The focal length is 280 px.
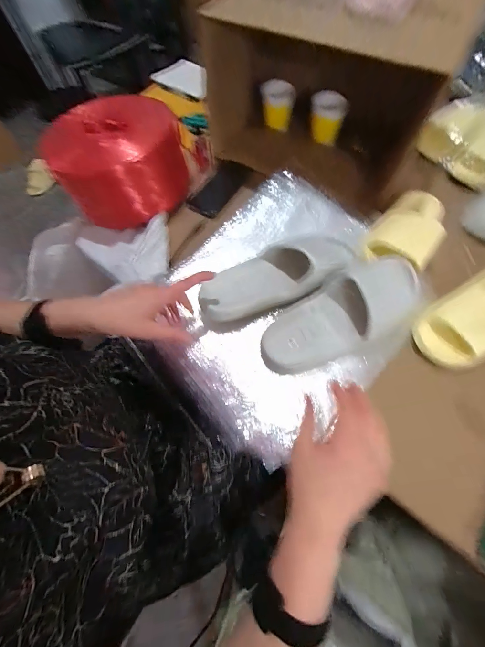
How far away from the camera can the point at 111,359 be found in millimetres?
559

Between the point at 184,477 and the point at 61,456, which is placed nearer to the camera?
the point at 61,456

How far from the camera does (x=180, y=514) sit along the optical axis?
43.3cm

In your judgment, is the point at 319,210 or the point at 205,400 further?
the point at 319,210

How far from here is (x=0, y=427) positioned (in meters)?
0.202

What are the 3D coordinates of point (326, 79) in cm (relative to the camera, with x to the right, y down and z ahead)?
(17.7, -51.2, 58.2)

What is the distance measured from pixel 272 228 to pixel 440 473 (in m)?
0.472

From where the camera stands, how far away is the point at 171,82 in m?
0.892

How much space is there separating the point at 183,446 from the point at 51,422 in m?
0.300

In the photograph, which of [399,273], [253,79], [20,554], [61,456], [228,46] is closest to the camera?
[20,554]

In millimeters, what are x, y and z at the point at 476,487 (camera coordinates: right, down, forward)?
(316, 222, 375)

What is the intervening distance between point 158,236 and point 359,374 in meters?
0.444

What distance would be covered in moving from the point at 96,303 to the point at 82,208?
0.341 m

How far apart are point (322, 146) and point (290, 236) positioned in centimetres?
32.1

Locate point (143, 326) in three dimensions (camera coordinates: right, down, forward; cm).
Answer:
(-12.8, 0.3, 35.8)

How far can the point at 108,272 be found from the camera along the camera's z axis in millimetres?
559

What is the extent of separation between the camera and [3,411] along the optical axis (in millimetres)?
207

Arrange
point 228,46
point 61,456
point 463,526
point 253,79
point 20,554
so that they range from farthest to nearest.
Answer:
point 253,79 > point 228,46 > point 463,526 > point 61,456 > point 20,554

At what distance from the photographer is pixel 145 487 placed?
0.855ft

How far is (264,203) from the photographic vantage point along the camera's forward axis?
53.9 cm

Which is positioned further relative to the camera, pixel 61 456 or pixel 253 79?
pixel 253 79

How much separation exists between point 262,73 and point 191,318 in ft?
1.892

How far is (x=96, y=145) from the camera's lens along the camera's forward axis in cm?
50.9
